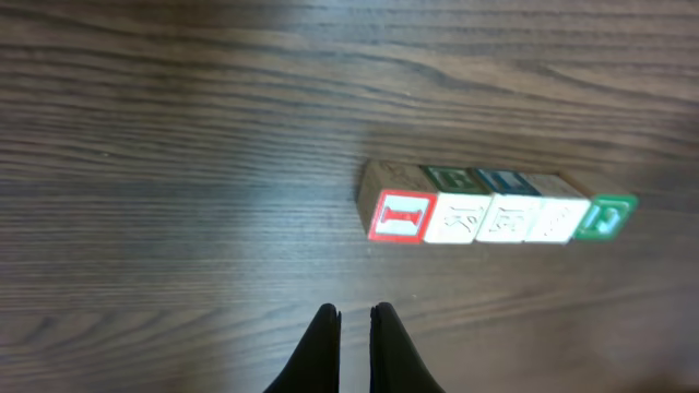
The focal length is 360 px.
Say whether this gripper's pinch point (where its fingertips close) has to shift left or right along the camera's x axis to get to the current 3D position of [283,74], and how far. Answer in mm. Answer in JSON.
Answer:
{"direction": "left", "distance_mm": 29}

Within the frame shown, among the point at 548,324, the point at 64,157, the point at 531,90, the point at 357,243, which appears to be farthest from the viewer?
the point at 548,324

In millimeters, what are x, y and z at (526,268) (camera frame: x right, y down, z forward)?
(129, 52, 259)

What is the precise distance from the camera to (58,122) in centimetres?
15.0

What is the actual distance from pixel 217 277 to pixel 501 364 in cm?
26.9

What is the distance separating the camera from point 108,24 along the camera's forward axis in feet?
0.44

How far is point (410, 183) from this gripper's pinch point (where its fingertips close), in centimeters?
9.2

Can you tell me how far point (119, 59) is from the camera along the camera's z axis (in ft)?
0.47

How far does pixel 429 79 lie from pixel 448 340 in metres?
0.21

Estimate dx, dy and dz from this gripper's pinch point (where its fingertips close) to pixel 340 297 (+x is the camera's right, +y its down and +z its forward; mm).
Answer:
(-6, 34, 144)

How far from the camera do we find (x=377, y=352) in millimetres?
74

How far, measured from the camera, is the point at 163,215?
0.599ft

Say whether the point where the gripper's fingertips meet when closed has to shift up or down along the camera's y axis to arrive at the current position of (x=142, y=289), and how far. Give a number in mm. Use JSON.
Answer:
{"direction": "down", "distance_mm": 20}

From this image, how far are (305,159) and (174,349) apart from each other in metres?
0.17

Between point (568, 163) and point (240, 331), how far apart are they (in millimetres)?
236

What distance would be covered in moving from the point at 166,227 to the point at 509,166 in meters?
0.19

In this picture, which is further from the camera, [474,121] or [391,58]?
[474,121]

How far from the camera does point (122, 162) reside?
6.45 inches

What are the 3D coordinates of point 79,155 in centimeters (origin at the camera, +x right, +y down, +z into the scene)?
(-12.3, -1.9, 15.9)

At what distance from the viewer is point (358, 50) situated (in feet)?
0.51

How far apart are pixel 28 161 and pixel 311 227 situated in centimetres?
13.4

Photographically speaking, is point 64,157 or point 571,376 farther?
point 571,376

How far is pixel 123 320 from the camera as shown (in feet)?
0.71

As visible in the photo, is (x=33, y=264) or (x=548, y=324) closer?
(x=33, y=264)

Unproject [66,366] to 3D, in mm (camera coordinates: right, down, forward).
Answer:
(-185, 110, 228)

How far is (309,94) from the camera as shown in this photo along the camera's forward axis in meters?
0.16

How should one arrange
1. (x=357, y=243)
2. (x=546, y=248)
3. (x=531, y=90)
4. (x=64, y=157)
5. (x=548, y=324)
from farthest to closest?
(x=548, y=324) → (x=546, y=248) → (x=357, y=243) → (x=531, y=90) → (x=64, y=157)
